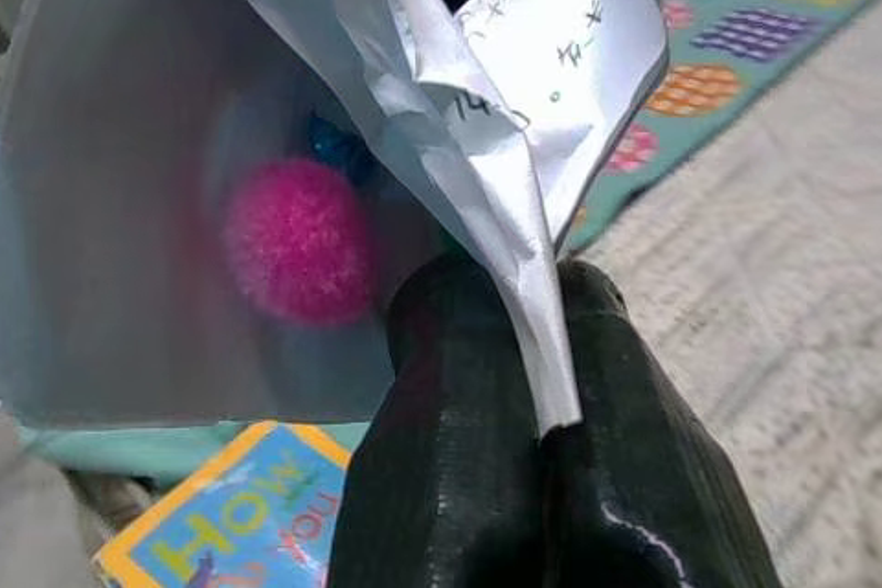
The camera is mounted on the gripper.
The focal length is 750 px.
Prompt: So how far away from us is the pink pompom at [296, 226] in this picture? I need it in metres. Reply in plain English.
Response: The pink pompom at [296, 226] has a depth from the camera of 0.10 m.

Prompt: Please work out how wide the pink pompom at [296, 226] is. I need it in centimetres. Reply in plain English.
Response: From the image, the width of the pink pompom at [296, 226] is estimated at 2 cm.

